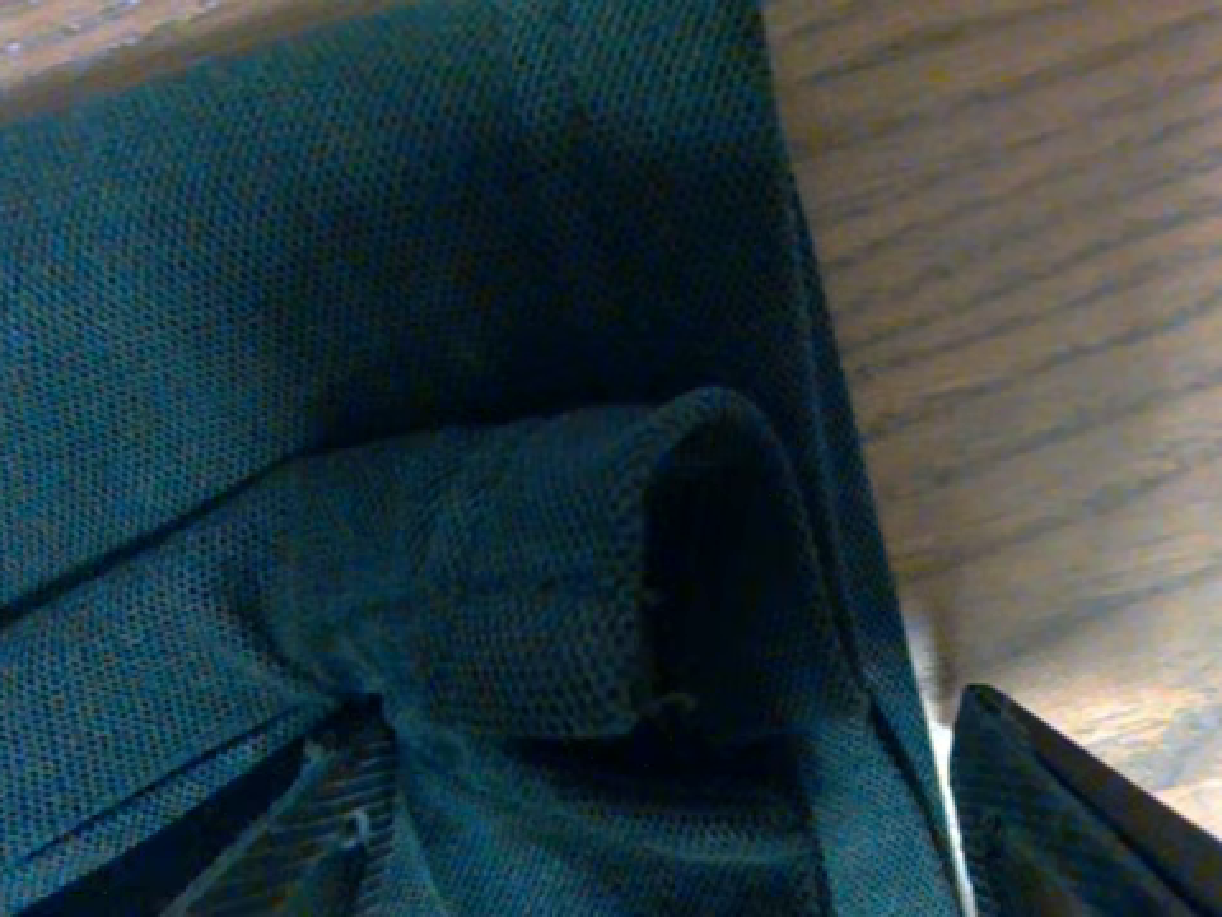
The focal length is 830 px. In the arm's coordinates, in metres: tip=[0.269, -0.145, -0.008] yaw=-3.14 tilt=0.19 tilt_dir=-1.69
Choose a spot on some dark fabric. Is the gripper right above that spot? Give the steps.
Dark fabric: at (355, 408)
Where the gripper would land: (665, 758)
Offset right in the image ≈ -0.034 m
Offset up in the image ≈ 0.040 m
Image right, in the arm's axes = (cos(yaw), sin(yaw)) = (cos(-3.14), sin(-3.14)) = (-1.000, -0.002)
Image up, in the arm's axes = (-sin(yaw), cos(yaw)) = (0.002, -1.000)
Move = offset right × image right + offset up × image up = -0.034 × (-1.000, -0.002) + 0.040 × (0.002, -1.000) = (0.034, -0.040) m
New position = tip + move = (0.269, -0.145) + (0.034, -0.040) = (0.303, -0.185) m
Distance to move = √(0.034² + (-0.040)²) = 0.052 m
Lined up (within 0.02 m)? 0.052 ≥ 0.02, so no
